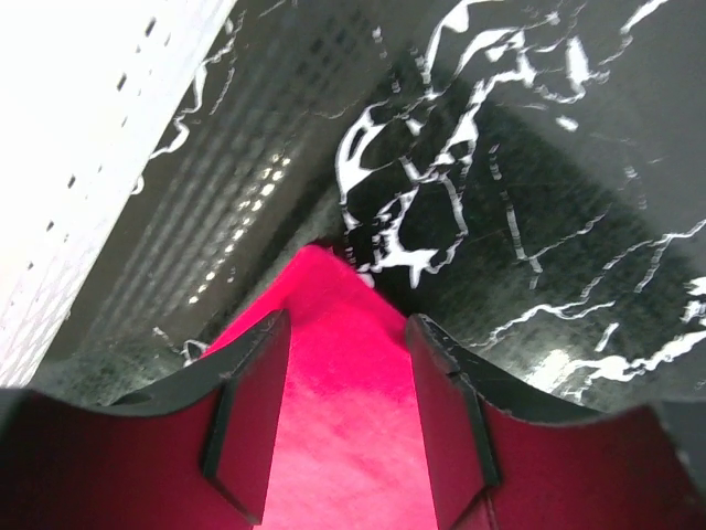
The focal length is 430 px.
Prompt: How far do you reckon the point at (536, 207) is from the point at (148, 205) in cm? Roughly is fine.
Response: It comes to 13 cm.

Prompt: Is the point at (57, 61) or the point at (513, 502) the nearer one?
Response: Going with the point at (513, 502).

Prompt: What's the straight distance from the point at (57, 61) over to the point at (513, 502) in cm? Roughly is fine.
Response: That's roughly 17 cm.

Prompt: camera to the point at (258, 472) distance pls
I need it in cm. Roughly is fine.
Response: Maybe 10 cm.

